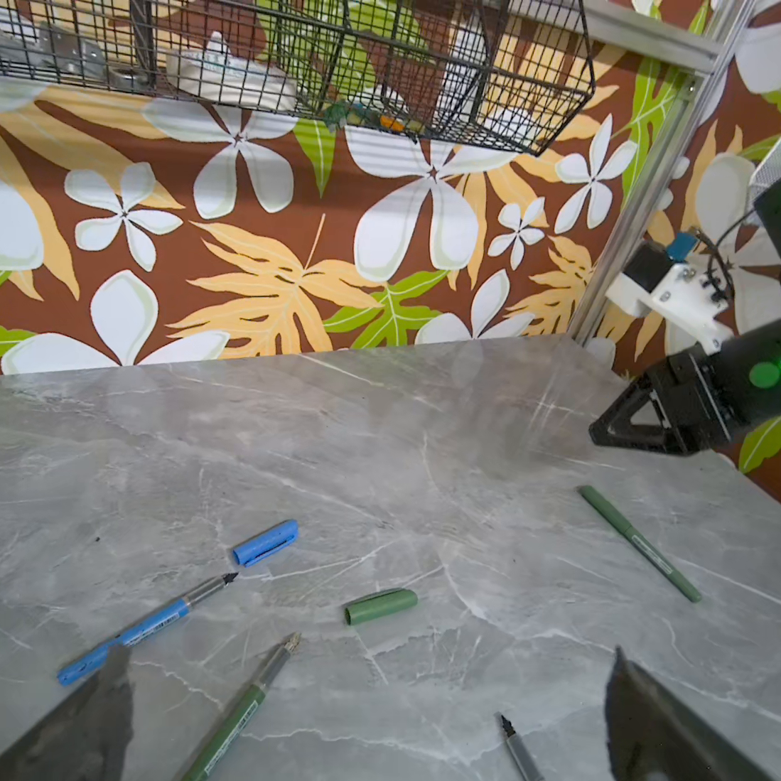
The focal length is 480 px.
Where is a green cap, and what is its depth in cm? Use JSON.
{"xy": [386, 602], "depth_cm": 36.8}
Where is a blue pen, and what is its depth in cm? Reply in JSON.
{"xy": [168, 614], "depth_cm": 32.9}
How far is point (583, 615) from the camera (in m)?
0.406
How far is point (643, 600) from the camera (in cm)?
43.0
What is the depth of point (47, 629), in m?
0.316
